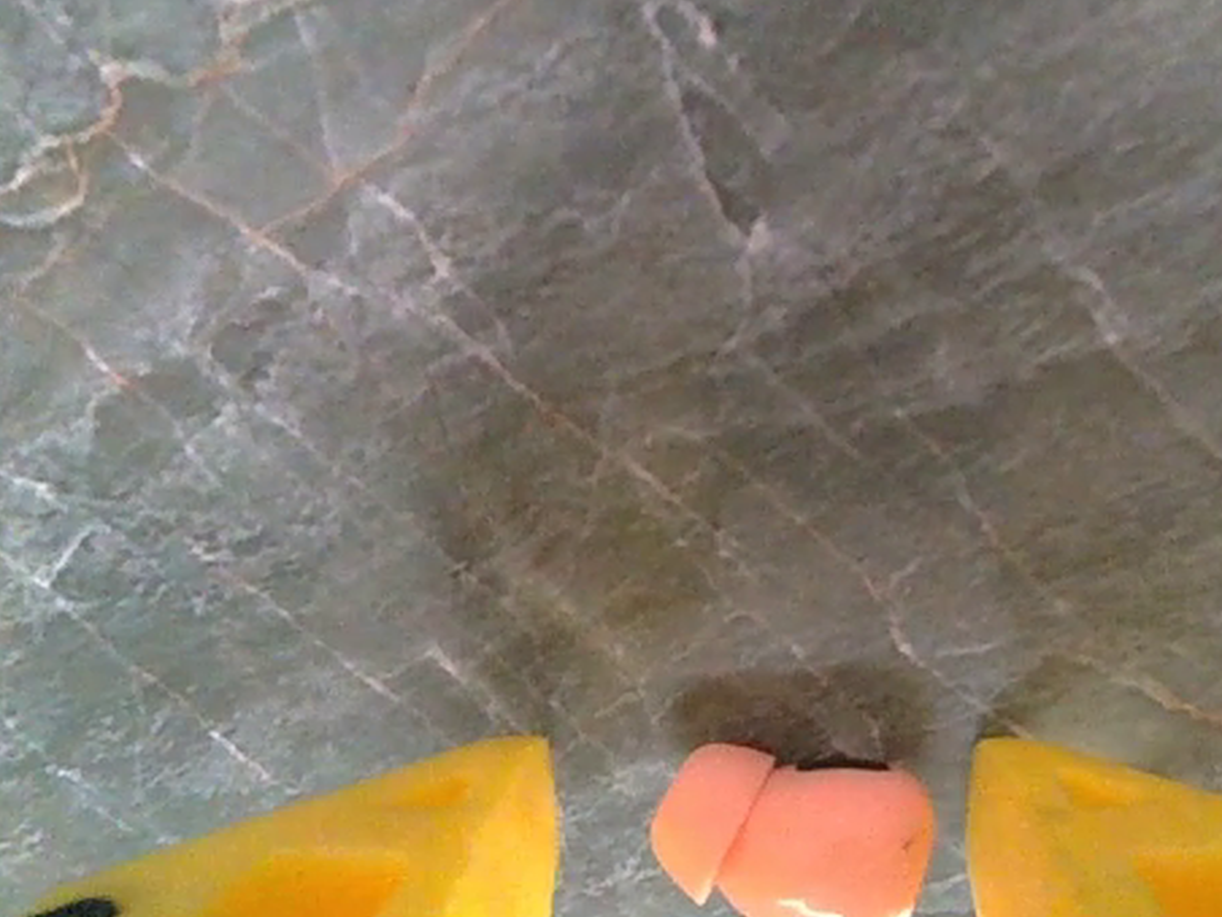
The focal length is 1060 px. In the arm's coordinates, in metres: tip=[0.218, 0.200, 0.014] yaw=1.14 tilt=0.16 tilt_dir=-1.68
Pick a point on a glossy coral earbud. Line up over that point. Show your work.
Glossy coral earbud: at (801, 866)
Where the gripper would land: (764, 783)
Gap right in the picture ≈ 0.004 m
Gap up in the picture ≈ 0.000 m
Picture right, in the arm's axes = (cos(yaw), sin(yaw)) = (cos(1.14), sin(1.14)) = (0.418, 0.909)
Picture up, in the arm's axes = (-sin(yaw), cos(yaw)) = (-0.909, 0.418)
Move = gap right * picture right + gap up * picture up = 0.004 * (0.418, 0.909) + 0.000 * (-0.909, 0.418) = (0.002, 0.004) m
Target = tip + move = (0.218, 0.200) + (0.002, 0.004) = (0.220, 0.204) m
Distance to move = sqrt(0.002^2 + 0.004^2) = 0.004 m
Lined up before the move (within 0.02 m)? 0.004 < 0.02, so yes
